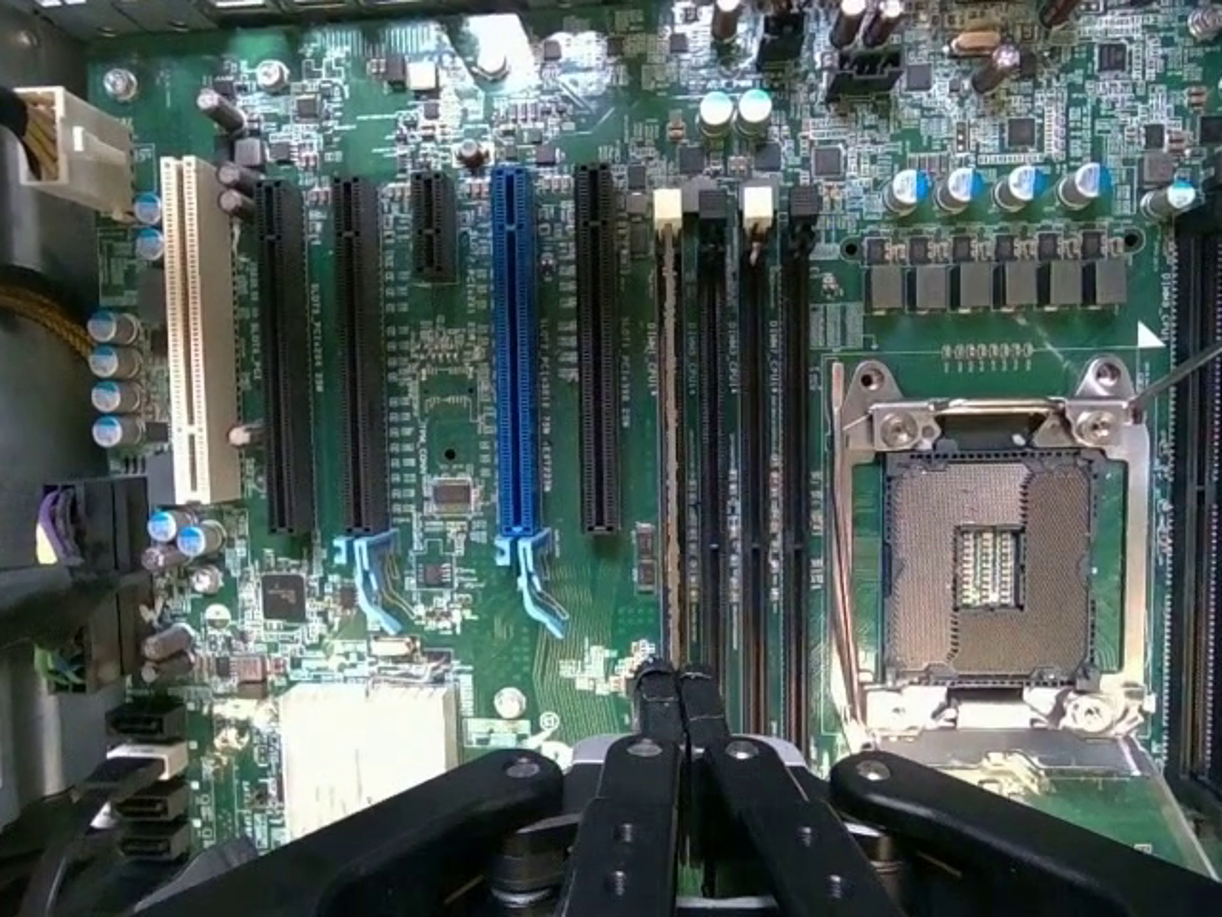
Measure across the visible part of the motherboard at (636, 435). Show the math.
Real size: about 27.1 cm
Edge pixels: (96, 435), (1177, 435)
Size in pixels = 1177 - 96 = 1081 px
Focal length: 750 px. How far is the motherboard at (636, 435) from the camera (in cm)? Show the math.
Depth = focal length * real size / size in pixels = 750 * 27.1 / 1081 = 18.8 cm
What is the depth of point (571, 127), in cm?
18.9
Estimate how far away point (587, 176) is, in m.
0.180
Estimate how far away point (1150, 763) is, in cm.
18.4
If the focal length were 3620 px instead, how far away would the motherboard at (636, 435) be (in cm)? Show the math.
Depth = focal length * real size / size in pixels = 3620 * 27.1 / 1081 = 90.8 cm
